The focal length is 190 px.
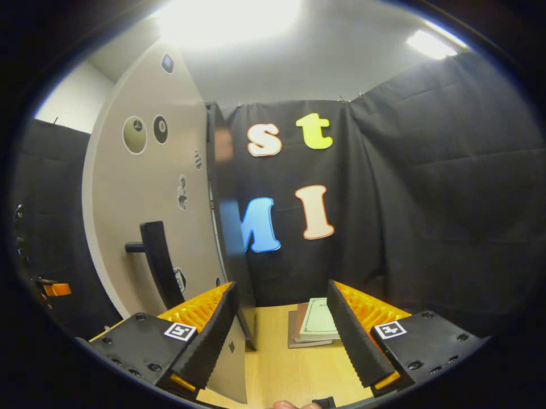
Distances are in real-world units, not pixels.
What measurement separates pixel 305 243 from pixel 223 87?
96.3 centimetres

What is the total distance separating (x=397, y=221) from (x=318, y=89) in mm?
805

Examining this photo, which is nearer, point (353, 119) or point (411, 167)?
point (411, 167)

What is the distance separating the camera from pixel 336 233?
0.638 m

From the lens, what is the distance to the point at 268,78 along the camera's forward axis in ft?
2.475

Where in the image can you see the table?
[281,369]

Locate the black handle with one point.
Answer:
(158, 264)

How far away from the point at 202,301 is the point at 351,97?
105.4cm

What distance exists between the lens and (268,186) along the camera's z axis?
0.662 metres

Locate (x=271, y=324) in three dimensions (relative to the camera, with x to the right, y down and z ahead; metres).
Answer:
(-0.011, 0.450, 0.479)

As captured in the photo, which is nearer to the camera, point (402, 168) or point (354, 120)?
point (402, 168)

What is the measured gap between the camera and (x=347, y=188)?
2.119 ft

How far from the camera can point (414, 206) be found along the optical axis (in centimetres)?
44.9

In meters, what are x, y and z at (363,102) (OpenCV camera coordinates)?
(0.369, -0.490, 0.579)

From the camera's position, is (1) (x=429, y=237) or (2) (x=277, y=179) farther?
(2) (x=277, y=179)

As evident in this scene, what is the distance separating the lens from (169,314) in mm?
78

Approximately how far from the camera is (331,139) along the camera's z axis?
0.670m

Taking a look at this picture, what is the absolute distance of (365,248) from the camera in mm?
606

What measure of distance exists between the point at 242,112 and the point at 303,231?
621mm
